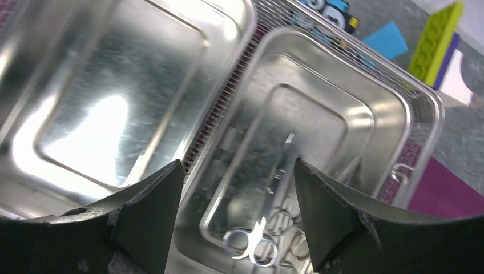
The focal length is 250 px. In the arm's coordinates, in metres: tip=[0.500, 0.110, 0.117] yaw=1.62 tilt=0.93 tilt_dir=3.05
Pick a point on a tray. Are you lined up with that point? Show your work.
Tray: pixel (126, 67)
Spot straight below the gripper: (221, 157)
Offset right in the image ≈ -0.089 m
Offset up in the image ≈ 0.084 m
Image right, in the arm's axes = (cos(yaw), sin(yaw)) = (cos(1.62), sin(1.62)) = (-0.049, 0.999)
Image up, in the arm's axes = (-sin(yaw), cos(yaw)) = (-0.999, -0.049)
Move = offset right · image right + offset up · image up = -0.089 · (-0.049, 0.999) + 0.084 · (-0.999, -0.049) = (-0.080, -0.093) m
Target = tip + move = (0.500, 0.110) + (-0.080, -0.093) = (0.420, 0.017) m
Distance to move = √((-0.080)² + (-0.093)²) = 0.123 m
Lined up (within 0.02 m)? 0.123 ≥ 0.02, so no
